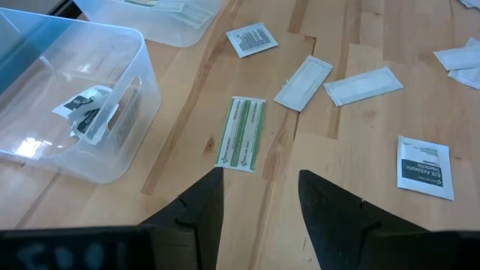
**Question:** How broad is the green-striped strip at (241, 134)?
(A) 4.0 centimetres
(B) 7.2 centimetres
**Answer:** (A) 4.0 centimetres

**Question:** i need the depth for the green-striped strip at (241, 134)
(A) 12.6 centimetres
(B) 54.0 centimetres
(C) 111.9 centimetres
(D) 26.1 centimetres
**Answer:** (D) 26.1 centimetres

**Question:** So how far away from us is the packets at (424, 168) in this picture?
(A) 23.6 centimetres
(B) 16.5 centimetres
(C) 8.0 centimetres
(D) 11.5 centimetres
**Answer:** (A) 23.6 centimetres

